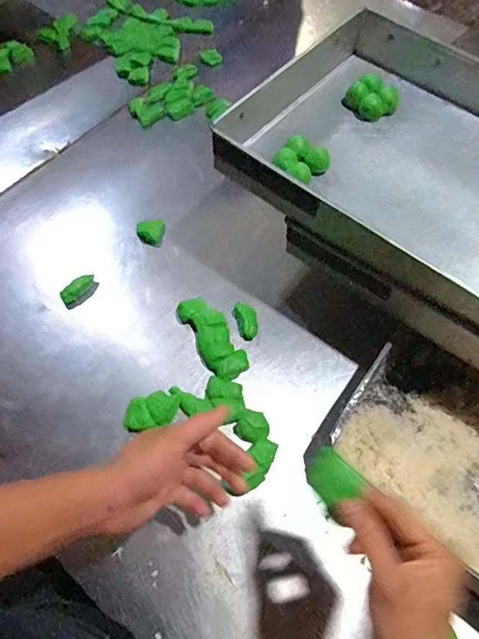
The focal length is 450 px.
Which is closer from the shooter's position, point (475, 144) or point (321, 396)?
point (321, 396)

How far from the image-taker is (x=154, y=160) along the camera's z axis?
0.827m

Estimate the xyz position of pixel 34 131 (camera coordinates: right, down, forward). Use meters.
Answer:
(-0.431, -0.396, 0.947)

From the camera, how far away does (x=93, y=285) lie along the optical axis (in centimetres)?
65.5

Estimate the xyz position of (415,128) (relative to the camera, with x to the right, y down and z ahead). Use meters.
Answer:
(0.257, -0.279, 0.657)

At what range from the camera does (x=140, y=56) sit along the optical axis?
0.970 meters

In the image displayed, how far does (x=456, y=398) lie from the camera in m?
0.553

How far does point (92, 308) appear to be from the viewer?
0.645 metres

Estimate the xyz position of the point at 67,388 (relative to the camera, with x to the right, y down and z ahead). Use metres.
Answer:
(-0.230, 0.092, 0.603)

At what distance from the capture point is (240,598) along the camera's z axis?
474mm

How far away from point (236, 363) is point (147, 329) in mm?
138

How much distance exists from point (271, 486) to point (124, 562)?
0.179m

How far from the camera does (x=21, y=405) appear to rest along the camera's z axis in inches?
23.54

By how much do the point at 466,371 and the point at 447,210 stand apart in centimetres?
20.8

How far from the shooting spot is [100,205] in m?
0.757

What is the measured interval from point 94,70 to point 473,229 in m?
0.807

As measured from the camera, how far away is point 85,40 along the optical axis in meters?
1.021

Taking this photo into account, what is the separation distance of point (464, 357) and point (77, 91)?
886 mm

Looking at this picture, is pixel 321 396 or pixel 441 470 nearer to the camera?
pixel 441 470

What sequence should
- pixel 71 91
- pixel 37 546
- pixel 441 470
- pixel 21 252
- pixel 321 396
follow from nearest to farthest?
pixel 37 546 < pixel 441 470 < pixel 321 396 < pixel 21 252 < pixel 71 91

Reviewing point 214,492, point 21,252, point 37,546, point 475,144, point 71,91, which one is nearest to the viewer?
point 37,546

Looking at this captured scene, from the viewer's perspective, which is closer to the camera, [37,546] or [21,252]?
[37,546]

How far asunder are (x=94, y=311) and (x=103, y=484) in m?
0.346
